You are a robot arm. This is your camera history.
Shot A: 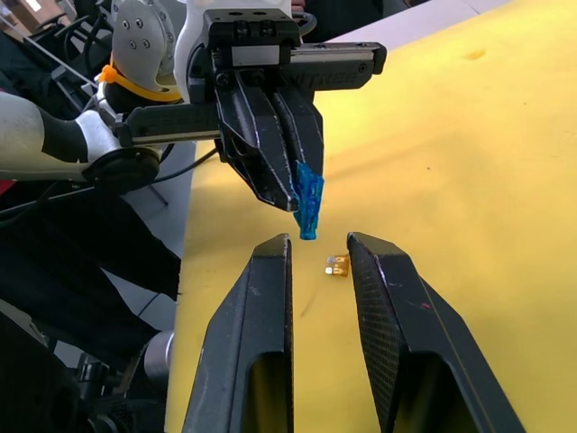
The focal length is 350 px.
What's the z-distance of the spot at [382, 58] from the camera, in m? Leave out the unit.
0.158
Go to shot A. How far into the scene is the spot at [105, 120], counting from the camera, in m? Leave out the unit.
0.290
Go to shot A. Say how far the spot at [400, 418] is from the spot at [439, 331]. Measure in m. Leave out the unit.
0.020
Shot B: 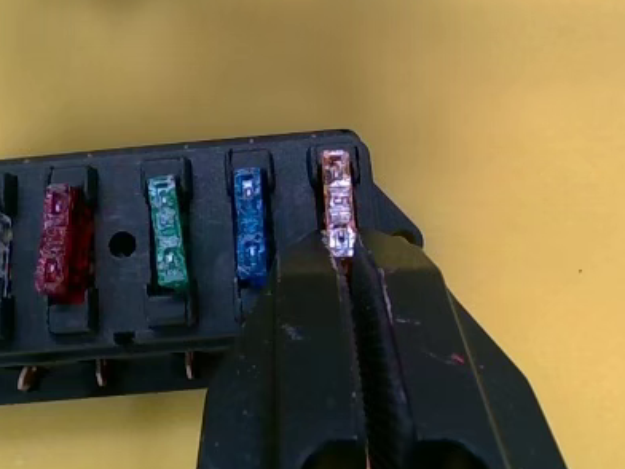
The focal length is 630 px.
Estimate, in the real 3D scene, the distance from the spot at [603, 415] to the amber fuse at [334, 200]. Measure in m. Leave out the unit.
0.070
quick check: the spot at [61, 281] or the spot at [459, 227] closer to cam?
spot at [61, 281]
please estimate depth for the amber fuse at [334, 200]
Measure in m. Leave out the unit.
0.106
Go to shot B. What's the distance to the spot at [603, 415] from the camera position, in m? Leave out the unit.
0.125
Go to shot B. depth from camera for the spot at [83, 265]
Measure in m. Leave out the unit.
0.106
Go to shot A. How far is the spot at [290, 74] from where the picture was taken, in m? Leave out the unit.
0.147
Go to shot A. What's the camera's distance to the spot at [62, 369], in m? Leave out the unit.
0.287
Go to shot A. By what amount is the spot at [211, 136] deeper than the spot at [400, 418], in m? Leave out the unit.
0.093
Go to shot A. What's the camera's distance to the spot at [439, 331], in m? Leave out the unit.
0.062
